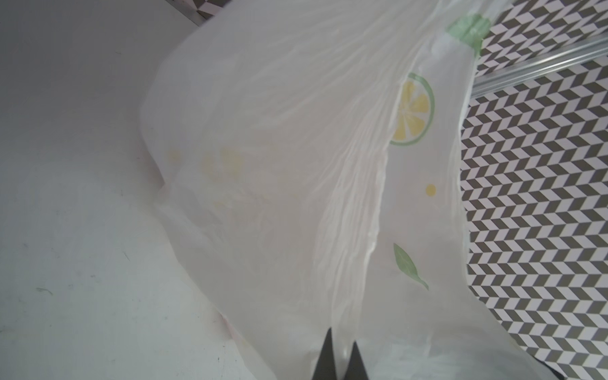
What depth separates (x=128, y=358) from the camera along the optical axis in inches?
9.04

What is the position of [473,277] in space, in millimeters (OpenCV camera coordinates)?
(421, 202, 500)

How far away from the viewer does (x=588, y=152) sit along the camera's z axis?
1.345 feet

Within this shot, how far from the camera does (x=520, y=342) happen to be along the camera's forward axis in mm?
430

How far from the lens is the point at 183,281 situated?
28.3 cm

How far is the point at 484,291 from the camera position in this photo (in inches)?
19.01

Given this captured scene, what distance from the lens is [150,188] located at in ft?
0.899

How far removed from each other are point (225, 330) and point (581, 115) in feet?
2.579

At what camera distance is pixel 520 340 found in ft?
1.409

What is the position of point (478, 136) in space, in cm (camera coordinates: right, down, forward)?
(44.3, -13.0, 53.3)

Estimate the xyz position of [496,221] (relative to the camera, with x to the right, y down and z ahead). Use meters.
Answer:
(0.465, 0.068, 0.488)

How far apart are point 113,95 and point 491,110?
713 millimetres

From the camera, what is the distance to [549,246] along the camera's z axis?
1.390 ft

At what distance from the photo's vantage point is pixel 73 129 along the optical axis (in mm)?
236

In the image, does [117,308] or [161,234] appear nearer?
[117,308]

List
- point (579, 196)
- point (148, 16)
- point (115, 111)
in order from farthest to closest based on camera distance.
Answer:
point (579, 196)
point (148, 16)
point (115, 111)

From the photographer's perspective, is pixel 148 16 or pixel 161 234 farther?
pixel 148 16

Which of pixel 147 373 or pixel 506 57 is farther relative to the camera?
pixel 506 57

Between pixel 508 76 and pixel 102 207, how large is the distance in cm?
75.8

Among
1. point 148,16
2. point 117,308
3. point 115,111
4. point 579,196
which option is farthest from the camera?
point 579,196

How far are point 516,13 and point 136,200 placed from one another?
626mm

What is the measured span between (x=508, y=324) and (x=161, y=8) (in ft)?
2.699

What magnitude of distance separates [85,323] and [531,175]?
0.764 metres
